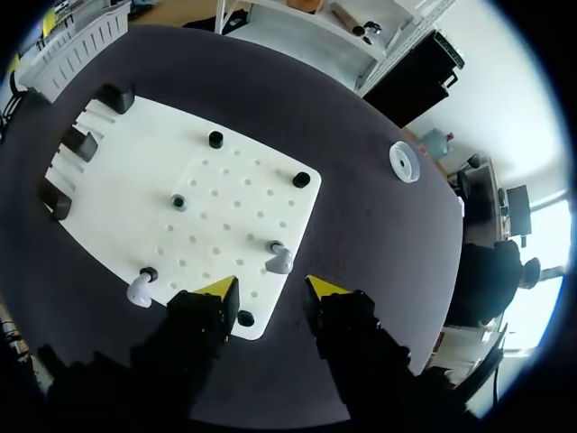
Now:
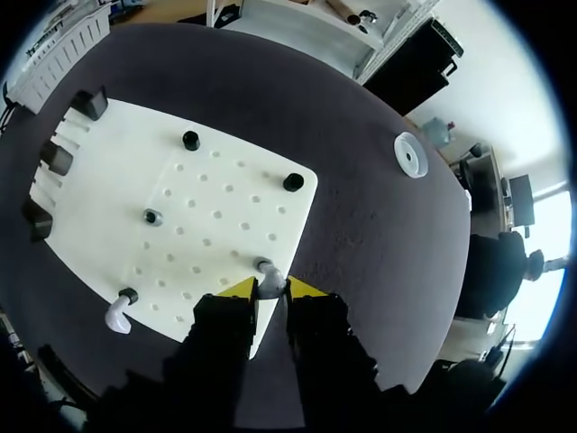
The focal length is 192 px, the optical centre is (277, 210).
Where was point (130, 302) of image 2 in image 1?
[150, 280]
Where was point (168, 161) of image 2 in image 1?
[194, 155]
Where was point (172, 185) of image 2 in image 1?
[197, 176]
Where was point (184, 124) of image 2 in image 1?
[206, 124]
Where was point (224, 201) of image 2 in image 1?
[242, 192]
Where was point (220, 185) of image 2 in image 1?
[239, 179]
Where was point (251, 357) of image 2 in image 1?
[256, 337]
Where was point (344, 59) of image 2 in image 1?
[348, 69]
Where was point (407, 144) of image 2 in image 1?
[402, 152]
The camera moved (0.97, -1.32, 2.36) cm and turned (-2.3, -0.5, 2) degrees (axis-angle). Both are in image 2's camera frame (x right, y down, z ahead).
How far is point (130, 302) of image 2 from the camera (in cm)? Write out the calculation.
Same point in image 1: (150, 280)
Lens distortion: too large to triangulate
Estimated depth: about 8.8 cm
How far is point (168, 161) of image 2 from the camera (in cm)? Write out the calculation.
Same point in image 1: (194, 155)
Lens distortion: too large to triangulate
Estimated depth: about 12.2 cm
